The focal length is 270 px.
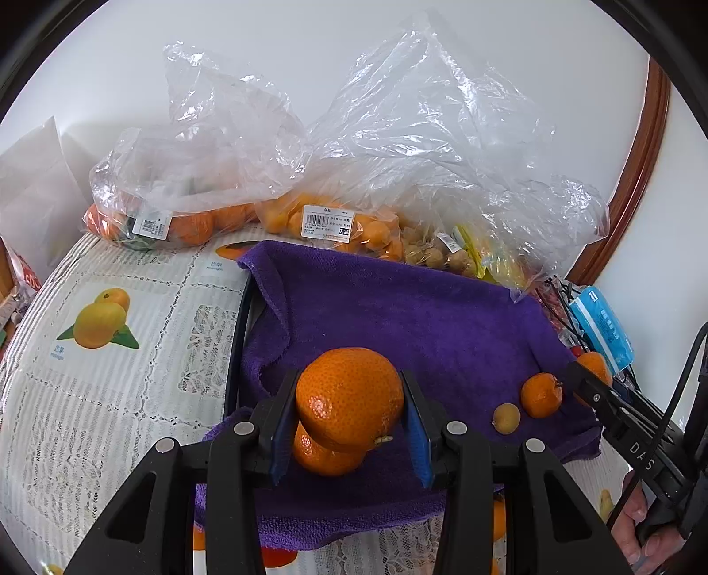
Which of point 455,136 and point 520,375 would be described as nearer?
point 455,136

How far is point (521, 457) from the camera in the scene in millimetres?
61

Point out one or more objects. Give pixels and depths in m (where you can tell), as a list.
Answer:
- fruit-print cloth (111,354)
- purple towel (398,318): 0.250 m

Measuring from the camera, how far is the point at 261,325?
0.615ft

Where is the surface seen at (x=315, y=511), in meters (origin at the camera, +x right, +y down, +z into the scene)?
(-0.015, 0.091, 0.095)

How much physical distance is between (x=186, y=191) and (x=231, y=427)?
18.9cm

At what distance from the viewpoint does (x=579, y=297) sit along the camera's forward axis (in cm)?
34.1

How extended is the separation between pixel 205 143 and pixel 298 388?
185 mm

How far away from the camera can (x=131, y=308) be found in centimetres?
17.2

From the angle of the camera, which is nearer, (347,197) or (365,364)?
(365,364)

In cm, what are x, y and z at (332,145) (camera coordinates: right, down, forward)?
(-1.2, -11.2, 16.4)

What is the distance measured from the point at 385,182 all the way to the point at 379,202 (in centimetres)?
2.6

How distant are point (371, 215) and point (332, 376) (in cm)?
23.1

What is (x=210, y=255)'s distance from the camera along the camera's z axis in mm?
240

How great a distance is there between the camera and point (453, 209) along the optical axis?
0.923ft

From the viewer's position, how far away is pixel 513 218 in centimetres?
23.1

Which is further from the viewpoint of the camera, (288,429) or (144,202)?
(144,202)

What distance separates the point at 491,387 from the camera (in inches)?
8.62
